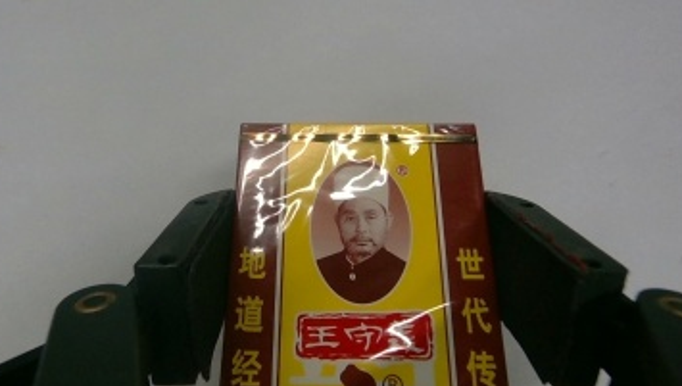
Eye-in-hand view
From the camera's point of view, is pixel 183,0 more than 13 inches away? Answer yes or no.
No
What depth would a depth sensor at the camera report for the yellow-and-maroon packet seen at 356,285 (inches)? Round it.
3 inches
Distance, the yellow-and-maroon packet seen at 356,285 to pixel 125,171 (inches)? Round it.
3 inches
Which is the more faraway one, pixel 356,361 or pixel 166,344?
Pixel 356,361
Pixel 125,171 closer than pixel 634,68? Answer yes or no.
Yes
Depth of pixel 16,315 from the viewer (inches)? Round it.
4 inches
Find the distance between pixel 634,68 and pixel 350,277. Report lengths in inches. Round it.
5 inches
What depth does the camera see pixel 350,277 at (inches)? Round it.
3 inches
